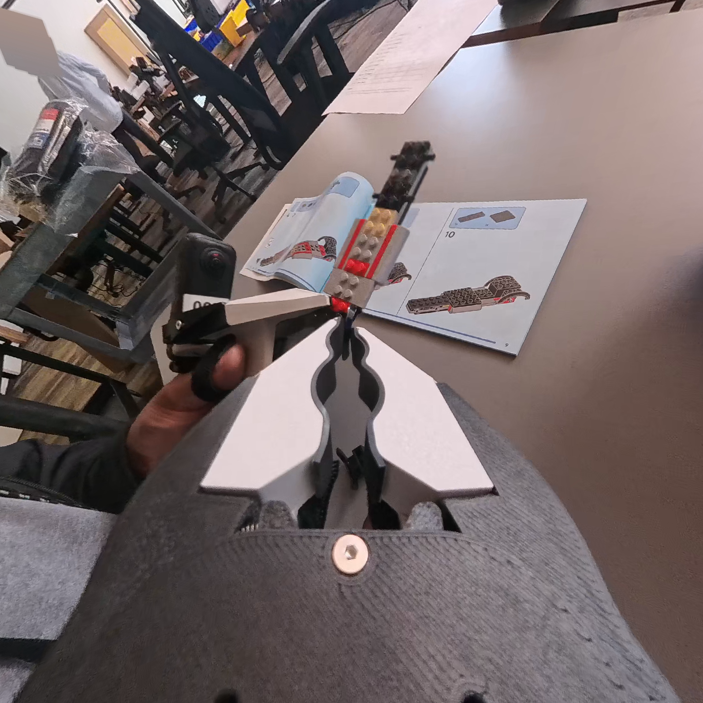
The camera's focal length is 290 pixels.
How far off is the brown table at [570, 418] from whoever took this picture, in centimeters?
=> approximately 16.3 cm
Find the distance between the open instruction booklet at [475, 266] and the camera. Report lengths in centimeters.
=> approximately 23.0 cm
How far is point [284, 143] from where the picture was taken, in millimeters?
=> approximately 1123 mm
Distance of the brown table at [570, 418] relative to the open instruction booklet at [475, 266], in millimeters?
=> approximately 126 mm
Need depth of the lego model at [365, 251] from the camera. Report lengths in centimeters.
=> approximately 16.8 cm
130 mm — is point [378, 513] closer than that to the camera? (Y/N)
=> N
